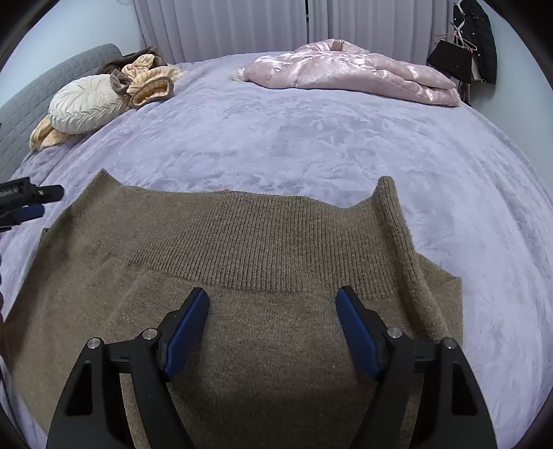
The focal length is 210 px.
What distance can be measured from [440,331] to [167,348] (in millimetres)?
130

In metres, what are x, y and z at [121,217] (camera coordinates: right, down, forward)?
(-0.144, -0.018, 0.168)

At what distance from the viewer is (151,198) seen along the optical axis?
0.18 metres

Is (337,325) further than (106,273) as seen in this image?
No

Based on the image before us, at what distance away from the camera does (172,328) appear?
75 millimetres

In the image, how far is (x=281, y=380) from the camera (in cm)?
8.5

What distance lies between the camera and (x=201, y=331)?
3.92 inches

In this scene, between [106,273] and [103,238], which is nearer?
[106,273]

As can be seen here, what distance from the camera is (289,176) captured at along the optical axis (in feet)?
0.60

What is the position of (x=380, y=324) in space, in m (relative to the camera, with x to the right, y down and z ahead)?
(0.045, 0.037, 0.074)

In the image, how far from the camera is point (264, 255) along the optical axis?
0.13 metres

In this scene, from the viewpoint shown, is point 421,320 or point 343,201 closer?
point 421,320

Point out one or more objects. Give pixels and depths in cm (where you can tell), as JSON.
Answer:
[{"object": "grey curtains", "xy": [225, 27]}, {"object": "cushion", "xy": [84, 103]}, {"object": "bedspread", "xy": [294, 137], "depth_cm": 22.0}, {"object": "pink satin quilted jacket", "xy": [352, 70], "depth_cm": 31.4}, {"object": "brown knit garment", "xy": [241, 241], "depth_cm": 13.6}]

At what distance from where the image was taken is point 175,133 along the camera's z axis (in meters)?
0.27

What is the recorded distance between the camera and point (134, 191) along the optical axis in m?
0.19

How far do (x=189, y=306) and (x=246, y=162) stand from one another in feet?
0.51

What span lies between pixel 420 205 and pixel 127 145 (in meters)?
0.43

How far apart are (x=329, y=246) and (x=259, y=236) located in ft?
0.15
